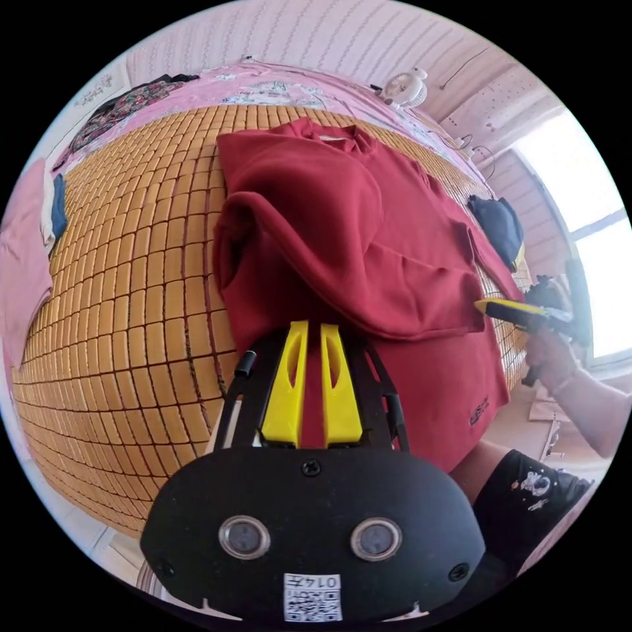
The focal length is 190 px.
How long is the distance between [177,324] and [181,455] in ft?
0.426

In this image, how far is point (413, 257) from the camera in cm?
24.3

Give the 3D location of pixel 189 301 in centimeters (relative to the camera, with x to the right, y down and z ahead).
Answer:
(-12.2, -2.0, 15.1)

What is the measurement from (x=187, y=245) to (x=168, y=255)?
0.078 feet

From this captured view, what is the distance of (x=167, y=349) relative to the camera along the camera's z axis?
0.136 m

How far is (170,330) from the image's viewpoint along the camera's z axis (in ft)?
0.460

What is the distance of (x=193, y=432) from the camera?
131 mm

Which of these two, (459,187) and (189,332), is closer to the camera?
(189,332)

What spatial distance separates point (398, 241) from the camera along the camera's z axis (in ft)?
0.787

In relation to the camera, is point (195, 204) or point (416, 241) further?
point (416, 241)

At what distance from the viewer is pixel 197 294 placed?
0.507 ft

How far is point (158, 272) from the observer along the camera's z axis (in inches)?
5.70

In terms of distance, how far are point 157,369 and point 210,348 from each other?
6.0cm

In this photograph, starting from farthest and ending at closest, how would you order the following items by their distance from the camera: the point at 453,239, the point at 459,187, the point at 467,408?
the point at 459,187
the point at 453,239
the point at 467,408

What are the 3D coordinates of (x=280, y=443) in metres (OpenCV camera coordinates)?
(-0.014, 0.044, 0.059)

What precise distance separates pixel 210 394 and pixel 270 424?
0.377 feet

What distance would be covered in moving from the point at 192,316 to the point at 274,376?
0.121 m

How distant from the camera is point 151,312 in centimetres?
13.7

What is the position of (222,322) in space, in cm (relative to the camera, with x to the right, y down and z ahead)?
(-8.8, -0.1, 15.7)

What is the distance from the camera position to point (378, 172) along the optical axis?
266mm

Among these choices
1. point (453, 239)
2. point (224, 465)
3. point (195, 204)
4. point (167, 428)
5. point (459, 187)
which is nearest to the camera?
point (224, 465)

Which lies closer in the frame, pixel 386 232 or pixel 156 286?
pixel 156 286

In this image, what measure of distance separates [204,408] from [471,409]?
384mm
